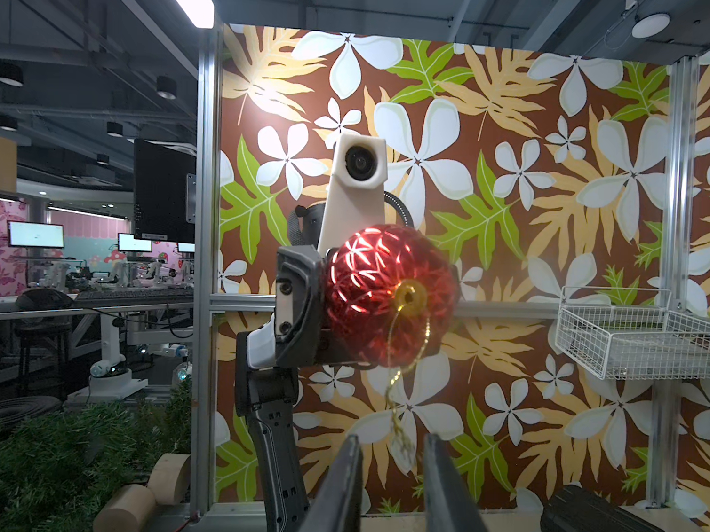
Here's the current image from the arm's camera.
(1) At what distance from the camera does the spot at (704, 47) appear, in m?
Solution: 0.639 m.
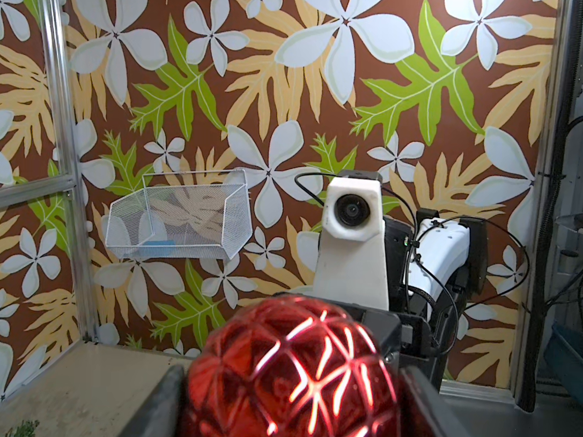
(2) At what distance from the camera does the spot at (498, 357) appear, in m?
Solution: 0.758 m.
